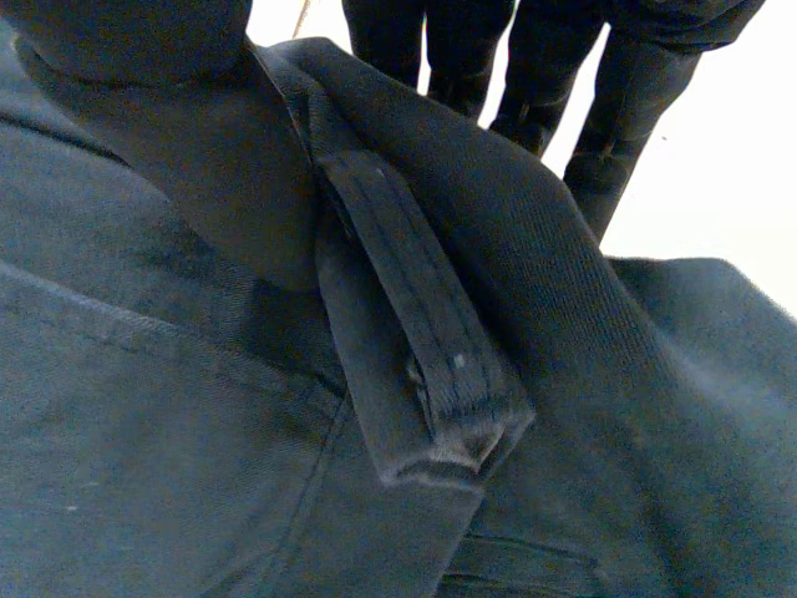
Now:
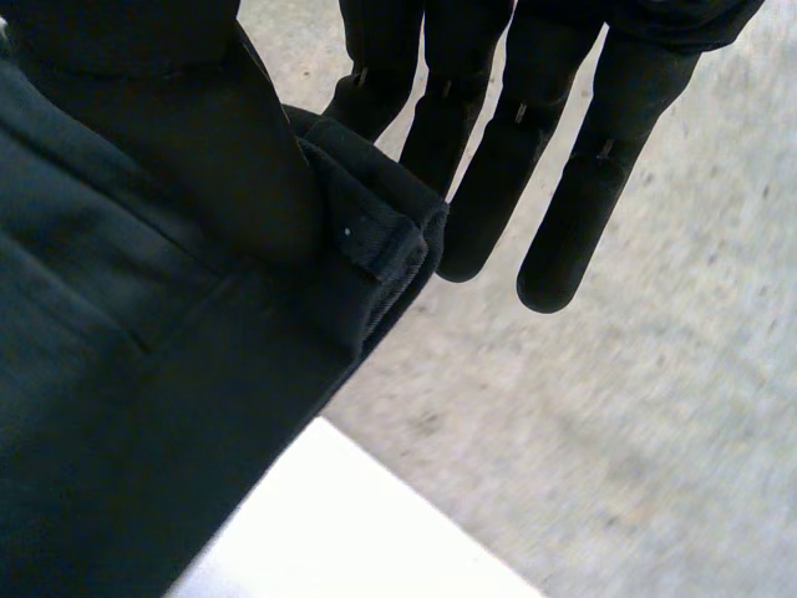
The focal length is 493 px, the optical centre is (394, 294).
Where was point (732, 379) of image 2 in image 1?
out of view
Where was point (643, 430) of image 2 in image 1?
out of view
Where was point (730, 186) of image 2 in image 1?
out of view
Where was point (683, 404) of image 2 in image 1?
out of view
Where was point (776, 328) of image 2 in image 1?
out of view
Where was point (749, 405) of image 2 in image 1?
out of view
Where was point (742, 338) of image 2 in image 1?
out of view
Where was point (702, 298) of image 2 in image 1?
out of view
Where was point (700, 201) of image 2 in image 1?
out of view
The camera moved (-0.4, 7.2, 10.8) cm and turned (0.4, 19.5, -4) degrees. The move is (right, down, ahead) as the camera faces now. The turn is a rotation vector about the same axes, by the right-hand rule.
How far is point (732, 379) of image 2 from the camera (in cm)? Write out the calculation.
Same point in image 1: out of view, so can't triangulate
Estimated depth ≈ 45.1 cm
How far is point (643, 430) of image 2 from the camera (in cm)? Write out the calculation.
Same point in image 1: out of view, so can't triangulate
Estimated depth ≈ 47.0 cm
